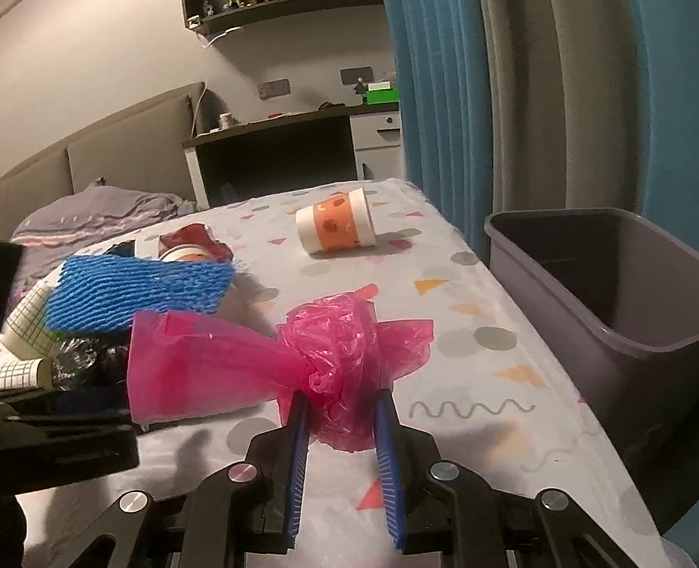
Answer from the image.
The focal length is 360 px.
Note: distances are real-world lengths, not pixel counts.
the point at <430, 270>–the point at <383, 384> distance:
9.9 inches
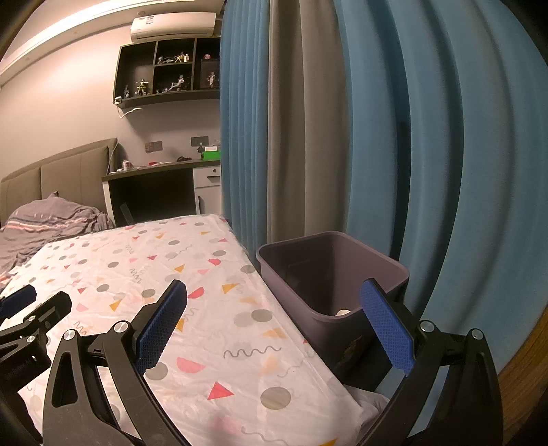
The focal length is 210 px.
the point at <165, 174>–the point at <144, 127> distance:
25.2 inches
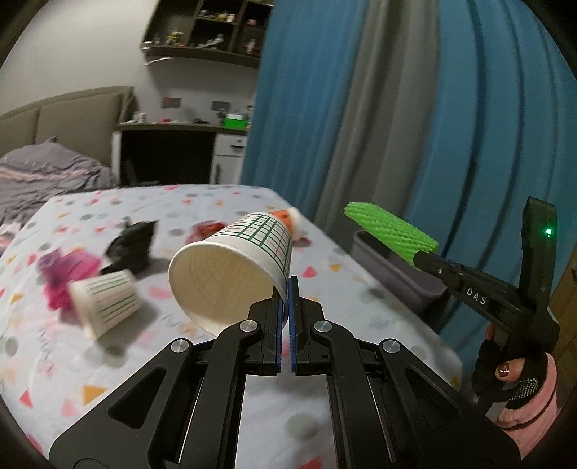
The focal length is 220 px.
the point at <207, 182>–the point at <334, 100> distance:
44.6 inches
